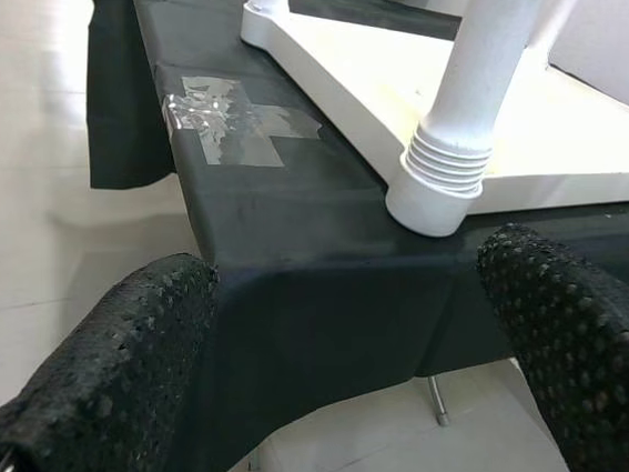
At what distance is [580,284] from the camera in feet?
0.237

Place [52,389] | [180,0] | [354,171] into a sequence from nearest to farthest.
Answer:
1. [52,389]
2. [354,171]
3. [180,0]

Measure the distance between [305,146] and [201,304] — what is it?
0.948 ft

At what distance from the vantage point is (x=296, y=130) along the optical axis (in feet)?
1.272

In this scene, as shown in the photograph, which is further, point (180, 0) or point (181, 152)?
point (180, 0)

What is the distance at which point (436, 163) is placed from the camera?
275 millimetres

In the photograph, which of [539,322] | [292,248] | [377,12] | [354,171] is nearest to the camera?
[539,322]

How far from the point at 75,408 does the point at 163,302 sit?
0.023 m

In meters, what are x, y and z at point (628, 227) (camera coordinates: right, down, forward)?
(0.274, -0.008, 0.391)

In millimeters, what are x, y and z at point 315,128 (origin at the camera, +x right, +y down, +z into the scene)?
(1, -96, 404)

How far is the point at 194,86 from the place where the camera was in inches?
15.75

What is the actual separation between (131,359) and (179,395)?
0.87 inches

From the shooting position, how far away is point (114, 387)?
0.061 metres

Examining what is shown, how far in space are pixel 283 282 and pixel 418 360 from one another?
13.5 centimetres

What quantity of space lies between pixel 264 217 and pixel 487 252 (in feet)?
0.623

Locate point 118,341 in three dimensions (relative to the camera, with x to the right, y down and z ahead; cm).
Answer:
(-2.8, 1.5, 6.5)

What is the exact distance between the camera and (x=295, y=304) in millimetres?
255

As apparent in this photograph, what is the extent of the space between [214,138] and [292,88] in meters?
0.161

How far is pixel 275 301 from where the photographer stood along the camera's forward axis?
249 mm

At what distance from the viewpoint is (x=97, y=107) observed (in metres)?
0.930

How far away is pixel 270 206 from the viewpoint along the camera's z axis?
0.286 m

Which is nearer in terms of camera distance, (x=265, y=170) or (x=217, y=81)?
(x=265, y=170)
